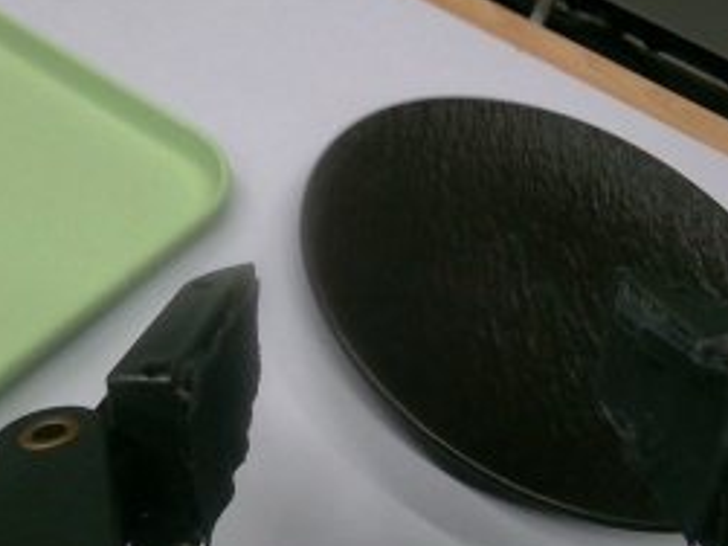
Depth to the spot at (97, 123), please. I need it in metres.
About 0.262 m

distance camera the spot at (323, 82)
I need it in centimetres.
About 32.7 cm

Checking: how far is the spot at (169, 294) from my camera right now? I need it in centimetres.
About 21.6 cm

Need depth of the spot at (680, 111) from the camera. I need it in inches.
About 17.7 in

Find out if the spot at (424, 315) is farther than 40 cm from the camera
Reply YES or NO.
NO

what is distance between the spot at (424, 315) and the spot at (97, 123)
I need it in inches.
About 6.2 in

